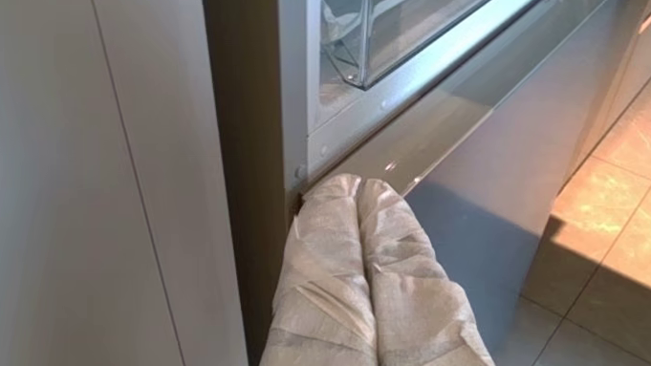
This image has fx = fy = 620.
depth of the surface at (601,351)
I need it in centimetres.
126 centimetres
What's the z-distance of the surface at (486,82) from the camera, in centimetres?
58 centimetres
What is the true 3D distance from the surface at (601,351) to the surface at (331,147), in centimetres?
102 centimetres
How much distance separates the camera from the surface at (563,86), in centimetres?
73 centimetres
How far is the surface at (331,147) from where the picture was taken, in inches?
19 inches
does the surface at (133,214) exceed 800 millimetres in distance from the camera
no
